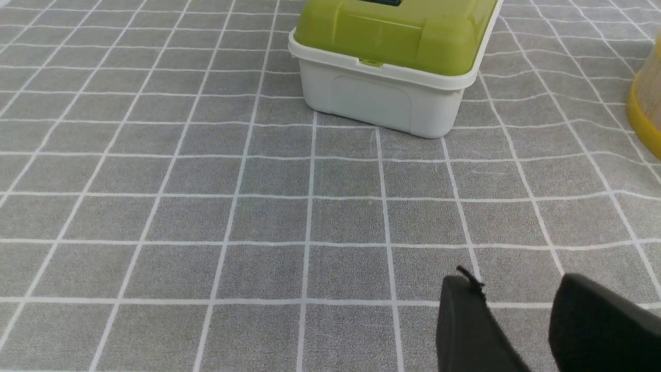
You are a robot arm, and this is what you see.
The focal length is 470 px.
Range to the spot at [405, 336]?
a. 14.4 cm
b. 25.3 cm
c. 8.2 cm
b
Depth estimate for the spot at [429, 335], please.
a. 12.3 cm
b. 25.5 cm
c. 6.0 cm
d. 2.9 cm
b
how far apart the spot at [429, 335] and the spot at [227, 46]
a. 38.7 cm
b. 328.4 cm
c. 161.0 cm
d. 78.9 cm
a
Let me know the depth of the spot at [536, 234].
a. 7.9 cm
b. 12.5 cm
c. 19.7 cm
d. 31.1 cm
d
